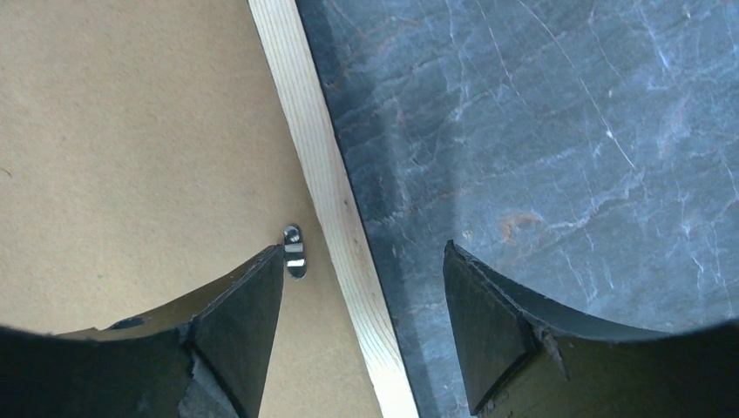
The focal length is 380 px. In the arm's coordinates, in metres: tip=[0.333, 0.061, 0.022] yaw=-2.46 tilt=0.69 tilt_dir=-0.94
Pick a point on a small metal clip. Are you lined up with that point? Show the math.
Small metal clip: pixel (296, 265)
Going straight down, the gripper lands at: (363, 252)
Offset right in the image: about -0.028 m
Offset up in the image: about -0.007 m
Image right, in the arm's axes = (cos(yaw), sin(yaw)) = (cos(-2.46), sin(-2.46)) = (-0.777, -0.630)
Image up, in the arm's axes = (-sin(yaw), cos(yaw)) = (0.630, -0.777)
Move = offset right * image right + offset up * image up = -0.028 * (-0.777, -0.630) + (-0.007) * (0.630, -0.777) = (0.017, 0.023) m
Goal = tip + move = (0.333, 0.061) + (0.017, 0.023) = (0.350, 0.084) m
Length of the move = sqrt(0.017^2 + 0.023^2) = 0.029 m
Lined up (within 0.02 m)? 0.029 >= 0.02, so no
